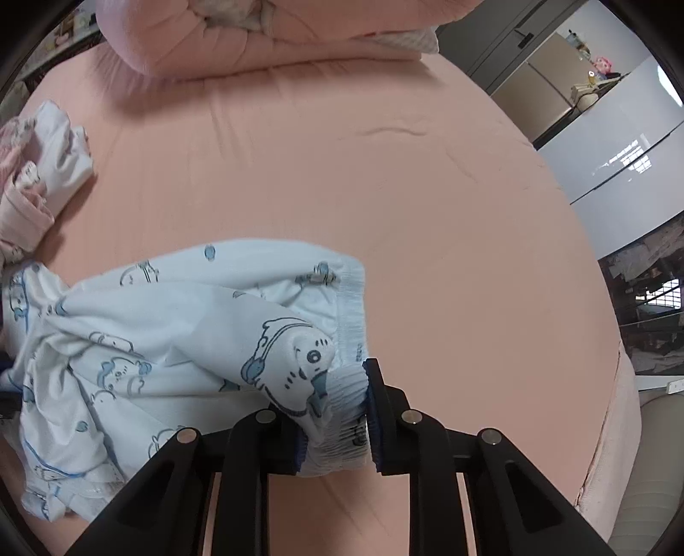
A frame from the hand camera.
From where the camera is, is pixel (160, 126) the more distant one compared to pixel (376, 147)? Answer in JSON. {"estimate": false}
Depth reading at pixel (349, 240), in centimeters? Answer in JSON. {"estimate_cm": 23.2}
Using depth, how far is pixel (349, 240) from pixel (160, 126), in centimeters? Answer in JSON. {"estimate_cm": 24.6}
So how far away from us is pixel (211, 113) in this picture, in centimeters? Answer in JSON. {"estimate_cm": 21.6}
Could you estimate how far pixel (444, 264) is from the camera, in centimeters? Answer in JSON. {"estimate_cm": 26.6}
